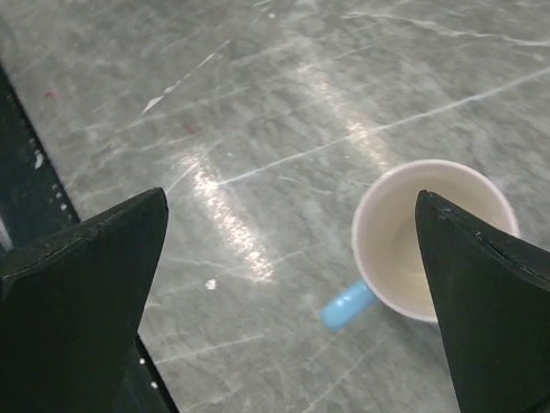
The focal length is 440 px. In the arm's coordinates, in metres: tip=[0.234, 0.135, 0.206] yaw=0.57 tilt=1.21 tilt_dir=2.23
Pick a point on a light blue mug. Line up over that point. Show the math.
Light blue mug: at (386, 249)
Where the gripper would land: (362, 252)
Gap right in the image ~ 0.020 m
Gap up in the image ~ 0.000 m
Image right, in the arm's axes = (cos(yaw), sin(yaw)) = (cos(0.57), sin(0.57)) = (0.842, 0.540)
Image up, in the arm's axes = (-sin(yaw), cos(yaw)) = (-0.540, 0.842)
Move = gap right * image right + gap up * image up = 0.020 * (0.842, 0.540) + 0.000 * (-0.540, 0.842) = (0.017, 0.011) m
Target = tip + move = (0.234, 0.135) + (0.017, 0.011) = (0.251, 0.146) m
Distance to move = sqrt(0.017**2 + 0.011**2) = 0.02025 m
Lined up to begin with (within 0.02 m)? 0.02025 >= 0.02, so no
